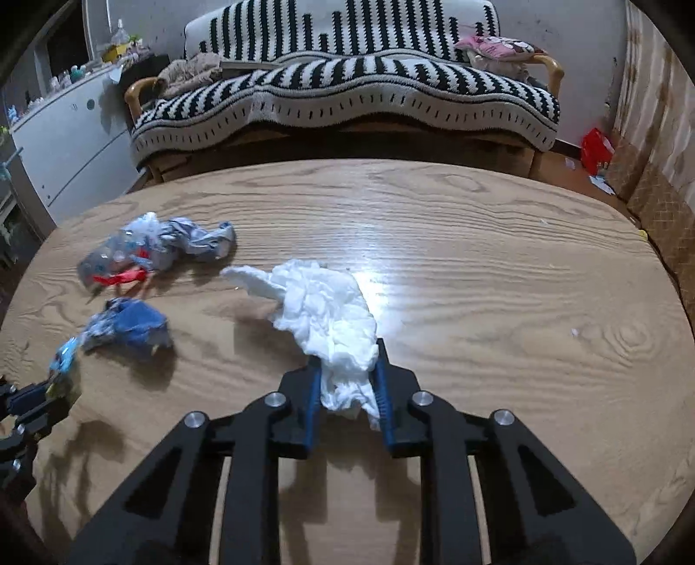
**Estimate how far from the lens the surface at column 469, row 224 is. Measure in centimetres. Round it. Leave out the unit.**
20

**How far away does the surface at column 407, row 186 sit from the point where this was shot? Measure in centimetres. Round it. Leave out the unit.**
23

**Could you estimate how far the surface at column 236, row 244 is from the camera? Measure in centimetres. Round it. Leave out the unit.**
20

